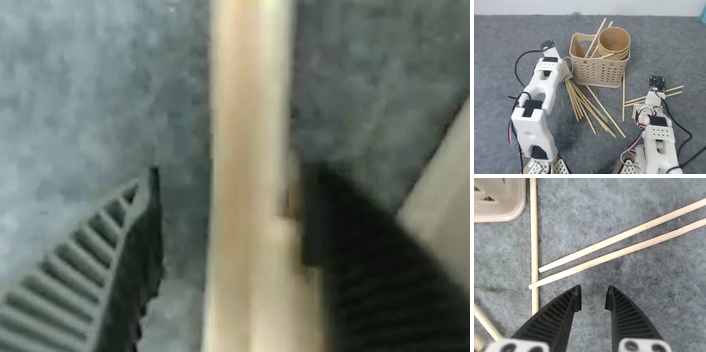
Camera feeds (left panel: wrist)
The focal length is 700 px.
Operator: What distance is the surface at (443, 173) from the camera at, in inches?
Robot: 5.1 in
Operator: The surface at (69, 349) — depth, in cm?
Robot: 8.9 cm
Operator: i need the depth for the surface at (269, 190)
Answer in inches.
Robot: 4.8 in
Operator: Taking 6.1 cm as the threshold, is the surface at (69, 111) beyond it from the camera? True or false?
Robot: True
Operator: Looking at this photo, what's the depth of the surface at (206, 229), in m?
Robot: 0.130 m
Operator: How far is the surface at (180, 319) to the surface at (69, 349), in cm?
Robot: 4.7 cm
